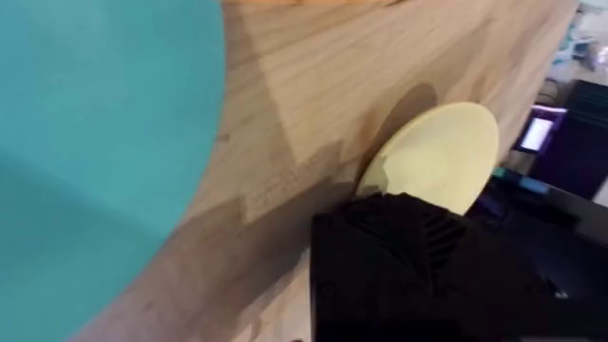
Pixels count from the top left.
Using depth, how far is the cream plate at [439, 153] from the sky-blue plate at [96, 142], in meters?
0.179 metres

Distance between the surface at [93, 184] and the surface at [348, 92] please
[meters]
0.104 metres

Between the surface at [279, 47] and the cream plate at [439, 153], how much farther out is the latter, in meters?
0.096 metres

